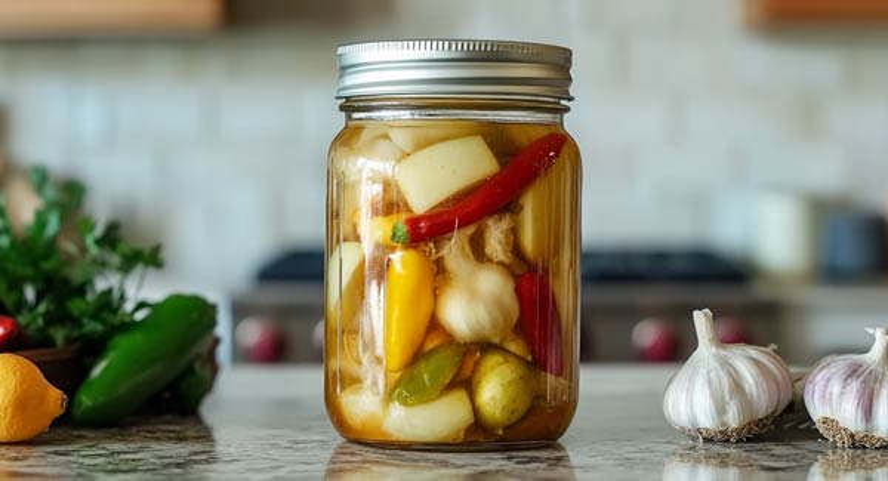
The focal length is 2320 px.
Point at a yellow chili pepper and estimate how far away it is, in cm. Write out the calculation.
Position in the image: (407, 305)
Edge pixels: (398, 370), (413, 249)
Span in pixels = sqrt((413 - 398)**2 + (370 - 249)**2) = 122 px
Real span ~ 3.9 cm
Depth = focal length * real span / span in pixels = 2320 * 3.9 / 122 = 74.2 cm
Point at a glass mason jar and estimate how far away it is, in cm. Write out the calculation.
Position in the image: (452, 244)
Edge pixels: (452, 446), (455, 40)
Span in pixels = sqrt((455 - 452)**2 + (446 - 40)**2) = 406 px
Real span ~ 13.3 cm
Depth = focal length * real span / span in pixels = 2320 * 13.3 / 406 = 76.0 cm
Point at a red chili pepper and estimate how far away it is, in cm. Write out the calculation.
Position in the image: (484, 194)
Edge pixels: (395, 243), (566, 141)
Span in pixels = sqrt((566 - 395)**2 + (243 - 141)**2) = 199 px
Real span ~ 6.4 cm
Depth = focal length * real span / span in pixels = 2320 * 6.4 / 199 = 74.6 cm
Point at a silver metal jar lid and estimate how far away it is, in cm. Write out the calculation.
Position in the image: (455, 70)
Edge pixels: (339, 67), (567, 70)
Span in pixels = sqrt((567 - 339)**2 + (70 - 67)**2) = 228 px
Real span ~ 7.5 cm
Depth = focal length * real span / span in pixels = 2320 * 7.5 / 228 = 76.3 cm
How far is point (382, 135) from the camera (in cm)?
76.8
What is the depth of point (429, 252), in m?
0.75
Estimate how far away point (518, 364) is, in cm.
75.1
